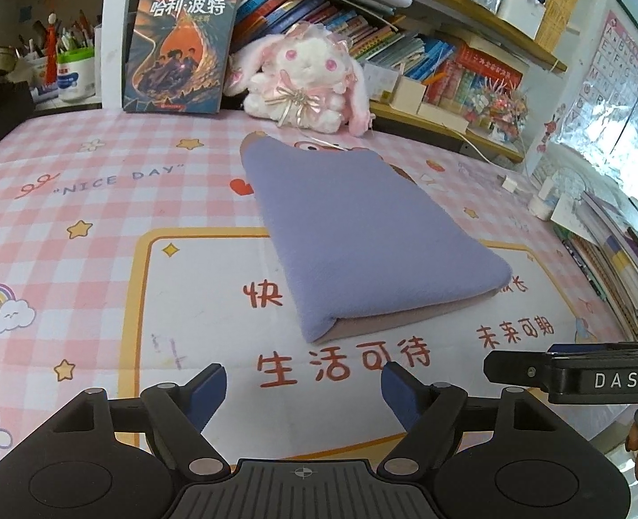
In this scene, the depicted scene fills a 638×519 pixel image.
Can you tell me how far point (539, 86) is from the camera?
2.022 feet

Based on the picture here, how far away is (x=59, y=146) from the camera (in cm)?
34.0

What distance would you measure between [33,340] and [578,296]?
2.075 feet

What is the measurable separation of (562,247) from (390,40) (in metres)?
0.52

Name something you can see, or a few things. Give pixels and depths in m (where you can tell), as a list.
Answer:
- pen pot (74, 70): 0.419 m
- folded lavender cloth (349, 222)
- pink checked tablecloth (59, 231): 0.236 m

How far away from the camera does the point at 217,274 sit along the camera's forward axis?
0.25 m

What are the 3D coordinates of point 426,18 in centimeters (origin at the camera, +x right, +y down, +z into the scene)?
(25.3, -56.7, 59.9)

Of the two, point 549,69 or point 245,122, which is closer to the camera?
point 245,122

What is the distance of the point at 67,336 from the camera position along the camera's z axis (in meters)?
0.17

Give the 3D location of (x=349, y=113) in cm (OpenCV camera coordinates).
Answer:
(5.1, -23.9, 51.0)

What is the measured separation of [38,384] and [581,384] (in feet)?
1.00

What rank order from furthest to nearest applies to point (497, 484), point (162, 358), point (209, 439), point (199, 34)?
point (199, 34) > point (162, 358) > point (209, 439) > point (497, 484)

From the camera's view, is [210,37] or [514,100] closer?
[210,37]

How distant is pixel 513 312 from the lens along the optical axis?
0.31 m

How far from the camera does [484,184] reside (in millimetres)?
570

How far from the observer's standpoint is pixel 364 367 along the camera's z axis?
22.1 cm

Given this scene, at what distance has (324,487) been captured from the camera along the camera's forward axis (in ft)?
0.17

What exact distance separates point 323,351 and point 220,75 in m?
0.42
